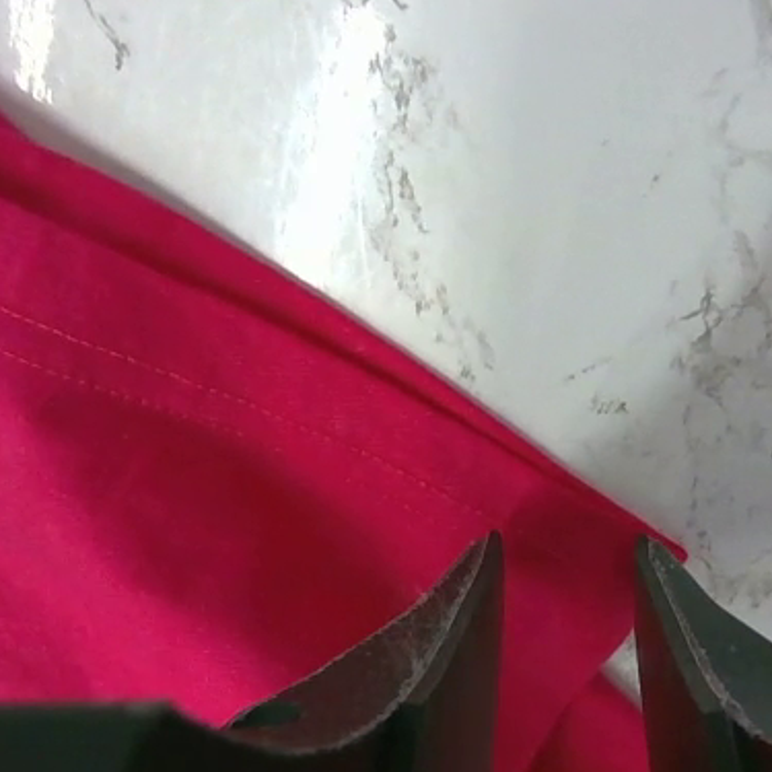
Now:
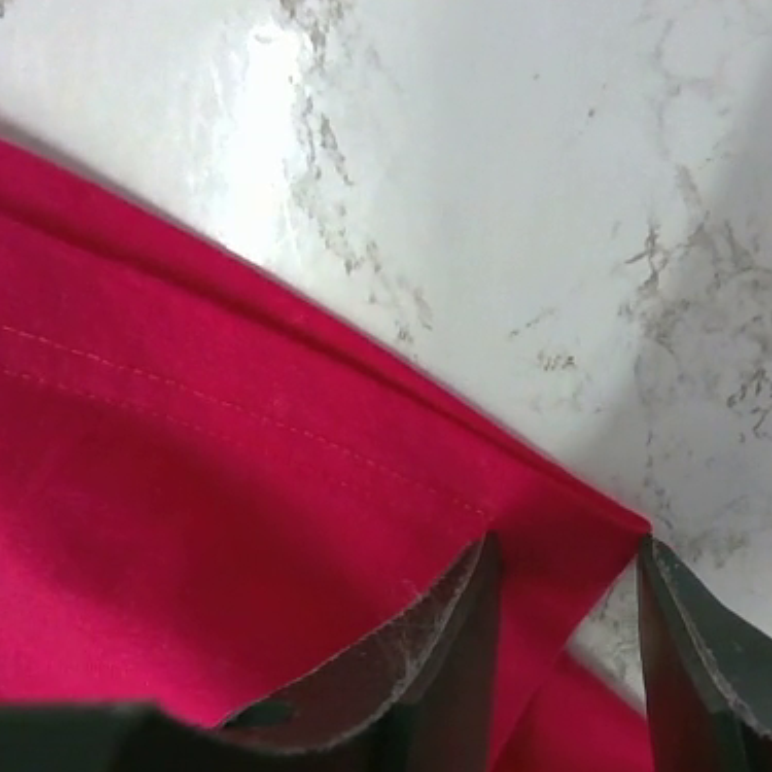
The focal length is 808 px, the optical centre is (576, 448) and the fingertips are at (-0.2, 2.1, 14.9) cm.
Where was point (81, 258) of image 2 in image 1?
[175, 287]
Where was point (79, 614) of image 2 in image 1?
[154, 614]
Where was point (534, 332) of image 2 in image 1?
[589, 378]
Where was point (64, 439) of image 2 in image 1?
[146, 451]
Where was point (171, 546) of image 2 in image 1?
[239, 552]
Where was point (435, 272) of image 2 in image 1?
[498, 317]
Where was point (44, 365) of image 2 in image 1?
[130, 382]
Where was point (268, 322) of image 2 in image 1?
[334, 349]
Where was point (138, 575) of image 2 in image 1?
[208, 579]
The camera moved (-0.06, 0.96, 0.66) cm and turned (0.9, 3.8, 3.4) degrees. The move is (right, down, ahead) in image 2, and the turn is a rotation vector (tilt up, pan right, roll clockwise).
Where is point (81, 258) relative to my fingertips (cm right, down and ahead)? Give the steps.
In image 1: (175, 287)
Lens distortion: small
With the camera's turn undone = (175, 287) rotated by (-0.9, -3.8, -3.4) degrees = (98, 321)
Shift in y = 321 − 258 = 63 px
Pixels from centre = 321 − 448 = -127 px
Depth = (focal length × move down − pixels from centre × move ahead) / shift = (808 × 0.96 − (-127) × 0.66) / 63 = (775.68 − (-83.82)) / 63 = 859.5 / 63 = 13.6 cm
Right of the camera = (x − centre x) × depth / focal length = (81 − 576) × 13.6 / 808 = -8.3 cm
Down from the camera = (y − centre y) × depth / focal length = (258 − 448) × 13.6 / 808 = -3.2 cm
From the fingertips = (right, down, depth) − fingertips = (-8.3, -3.2, 13.6) − (-0.2, 2.1, 14.9) = (-8.1, -5.3, -1.3) cm
Would the fingertips close on that exact spot? no
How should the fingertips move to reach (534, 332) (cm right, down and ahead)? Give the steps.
In image 1: (589, 378)
Lens distortion: small
With the camera's turn undone = (589, 378) rotated by (-0.9, -3.8, -3.4) degrees = (532, 392)
Shift in y = 392 − 332 = 60 px
Pixels from centre = 392 − 448 = -56 px
Depth = (focal length × move down − pixels from centre × move ahead) / shift = (808 × 0.96 − (-56) × 0.66) / 60 = (775.68 − (-36.96)) / 60 = 812.64 / 60 = 13.5 cm
Right of the camera = (x − centre x) × depth / focal length = (534 − 576) × 13.5 / 808 = -0.7 cm
Down from the camera = (y − centre y) × depth / focal length = (332 − 448) × 13.5 / 808 = -1.9 cm
From the fingertips = (right, down, depth) − fingertips = (-0.7, -1.9, 13.5) − (-0.2, 2.1, 14.9) = (-0.5, -4.0, -1.4) cm
Would the fingertips close on that exact spot? no
